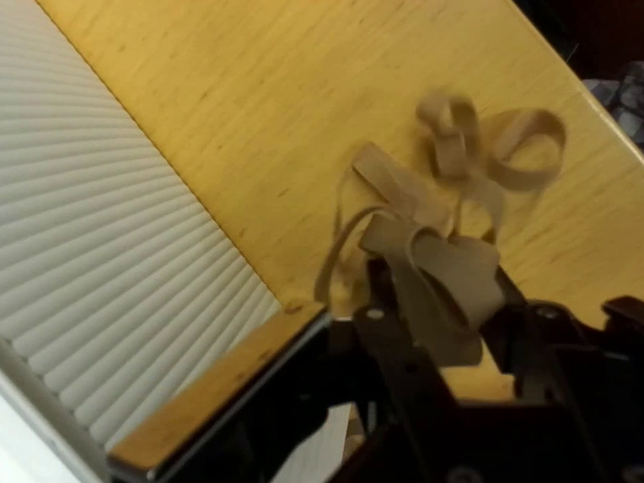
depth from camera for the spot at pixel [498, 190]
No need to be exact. About 239 millimeters.
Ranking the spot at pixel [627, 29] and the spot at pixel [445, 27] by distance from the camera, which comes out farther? The spot at pixel [627, 29].
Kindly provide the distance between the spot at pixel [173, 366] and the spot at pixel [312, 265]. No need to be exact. About 110 millimeters.
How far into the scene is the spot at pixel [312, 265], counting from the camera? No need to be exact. About 276 millimeters.
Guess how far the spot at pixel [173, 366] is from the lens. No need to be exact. About 183 millimeters.
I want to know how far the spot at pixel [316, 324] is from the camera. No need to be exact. About 119 millimeters.
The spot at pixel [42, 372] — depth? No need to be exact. About 139 millimeters.
